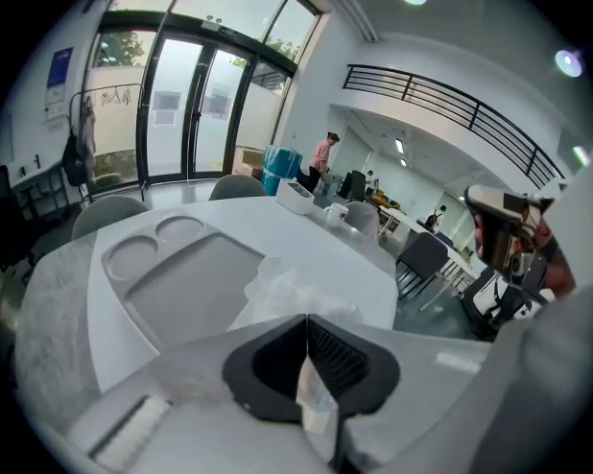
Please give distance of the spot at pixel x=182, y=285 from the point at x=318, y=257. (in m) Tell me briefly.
It's about 0.32 m.
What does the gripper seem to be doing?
Handling crumpled, thin whitish material
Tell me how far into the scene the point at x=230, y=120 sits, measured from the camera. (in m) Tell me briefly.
2.01 m from the camera.
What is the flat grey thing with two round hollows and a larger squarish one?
It is a tray with separate compartments.
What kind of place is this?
An open office-like room with a balcony
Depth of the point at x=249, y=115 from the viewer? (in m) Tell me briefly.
Approximately 2.16 m.
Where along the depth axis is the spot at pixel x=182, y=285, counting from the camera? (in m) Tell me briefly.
The depth is 0.22 m.
